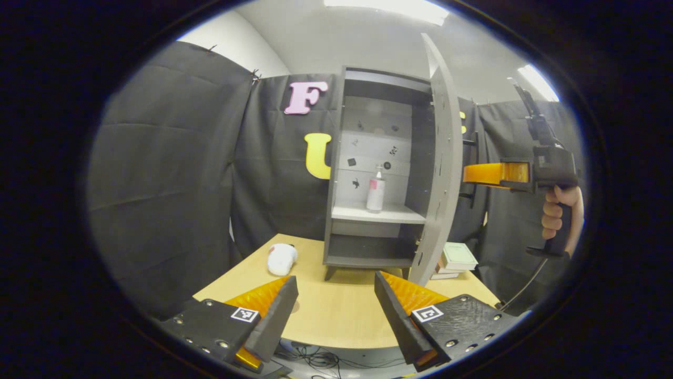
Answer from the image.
### distance camera the spot at x=417, y=113
In cm, please. Use a full sentence.
The range from the camera to the spot at x=417, y=113 is 67.5 cm.

### Which lies at a shorter distance from the camera: the spot at x=365, y=259 or the spot at x=397, y=136? Use a full sentence.
Comparing the spot at x=365, y=259 with the spot at x=397, y=136, the nearer to the camera is the spot at x=365, y=259.

### Find the distance between the spot at x=353, y=231 and the camera. In cm, please. Use a full sentence.
From the lens, the spot at x=353, y=231 is about 85.1 cm away.

### At what distance from the camera does the spot at x=380, y=108 appear? In cm, please. Use a full sentence.
The distance from the camera to the spot at x=380, y=108 is 76.1 cm.

### What's the camera's distance to the spot at x=416, y=214? In cm, please. Use a full sentence.
The distance between the lens and the spot at x=416, y=214 is 63.2 cm.

